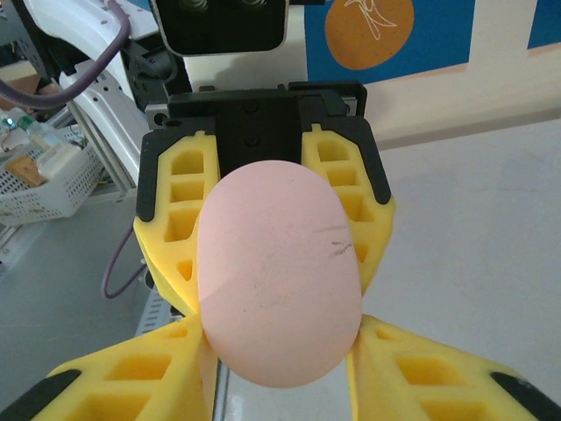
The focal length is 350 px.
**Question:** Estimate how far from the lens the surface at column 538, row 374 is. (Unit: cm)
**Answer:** roughly 34.3 cm

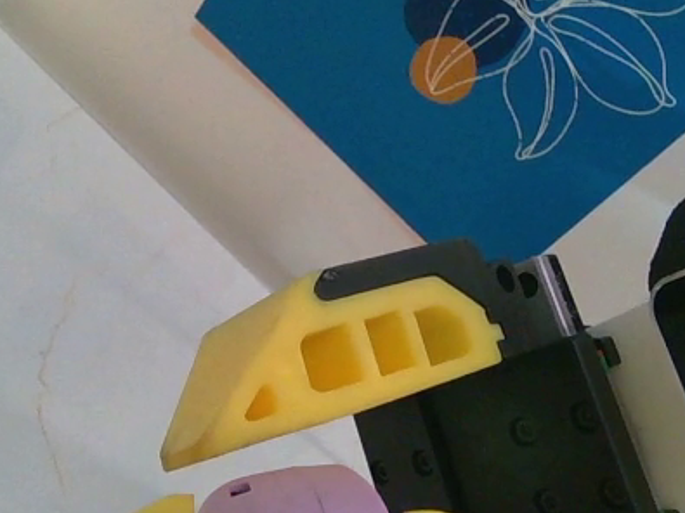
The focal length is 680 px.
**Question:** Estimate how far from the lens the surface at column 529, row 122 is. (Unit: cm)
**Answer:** roughly 63.3 cm

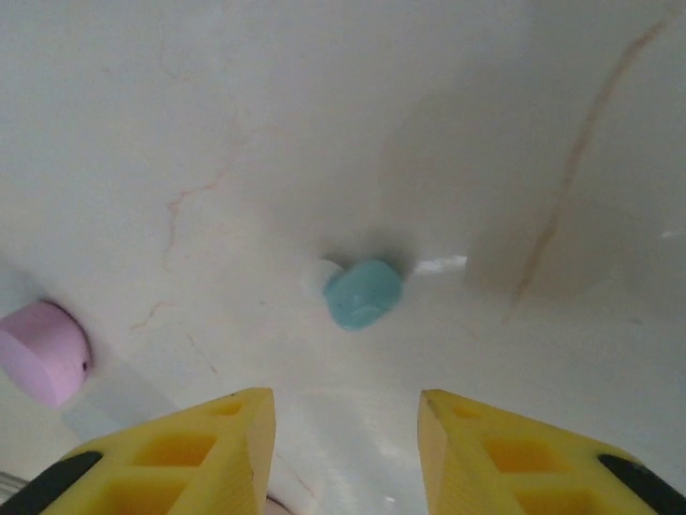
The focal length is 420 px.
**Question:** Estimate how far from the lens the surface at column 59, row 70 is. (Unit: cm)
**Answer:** roughly 12.0 cm

